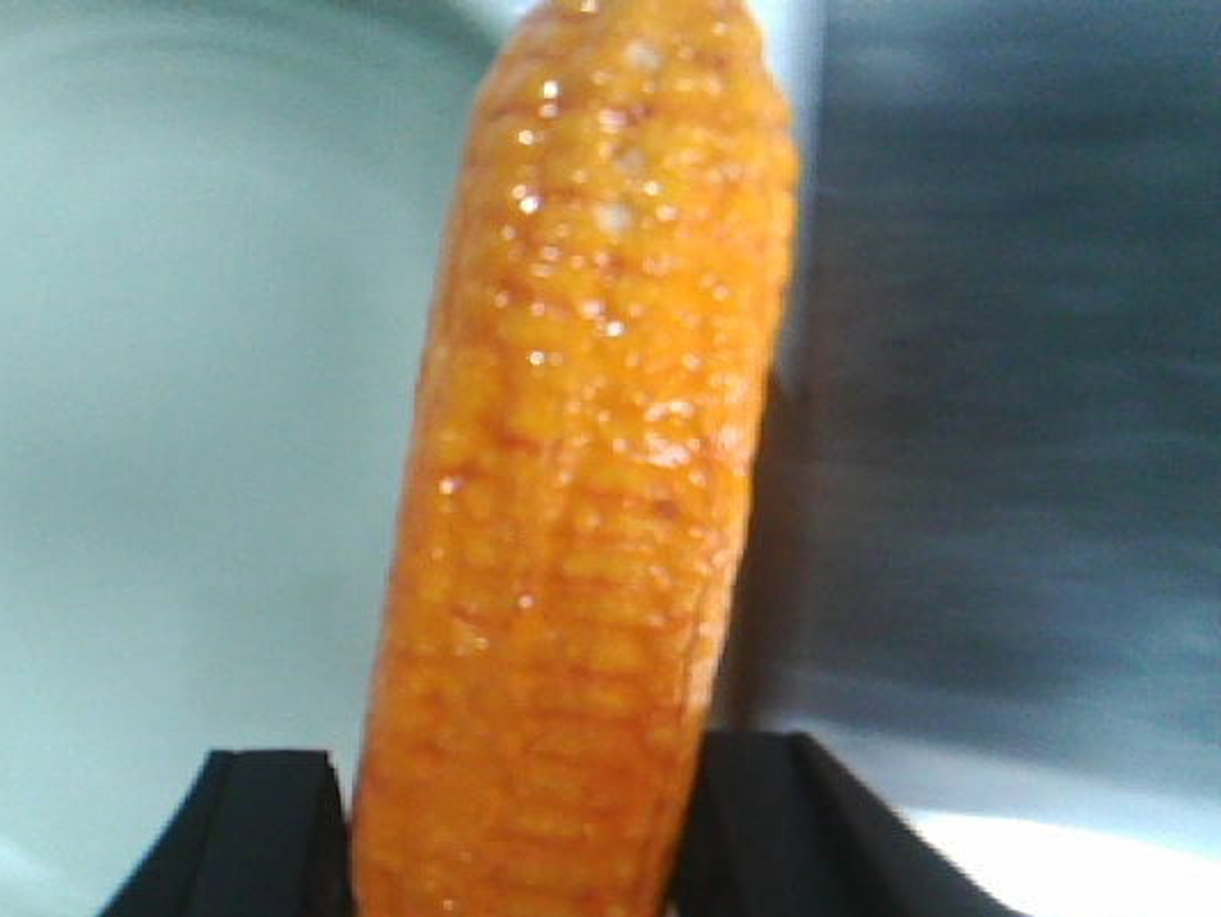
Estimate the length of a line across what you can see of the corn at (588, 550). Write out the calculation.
Actual span ≈ 3.1 cm
Edge pixels: (398, 519), (731, 574)
Apparent span = √((731 − 398)² + (574 − 519)²) = 338 px
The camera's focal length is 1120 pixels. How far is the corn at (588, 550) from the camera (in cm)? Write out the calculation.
Depth = focal length × actual span / apparent span = 1120 × 3.1 / 338 = 10.3 cm
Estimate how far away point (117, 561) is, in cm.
20.4
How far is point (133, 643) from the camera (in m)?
0.203
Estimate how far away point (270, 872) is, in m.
0.094
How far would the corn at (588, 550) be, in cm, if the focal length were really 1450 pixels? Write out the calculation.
Depth = focal length × actual span / apparent span = 1450 × 3.1 / 338 = 13.3 cm
